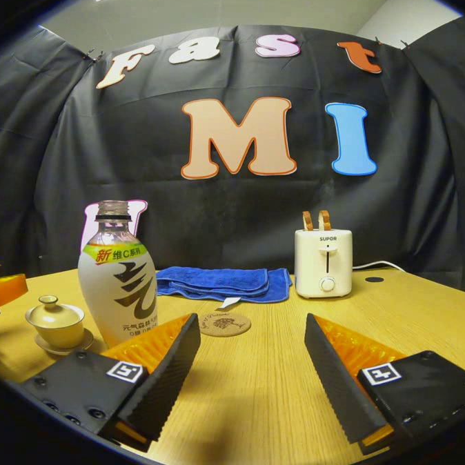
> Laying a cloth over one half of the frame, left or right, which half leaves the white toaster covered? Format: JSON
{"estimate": "right"}
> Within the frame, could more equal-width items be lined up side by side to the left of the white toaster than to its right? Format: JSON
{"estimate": "yes"}
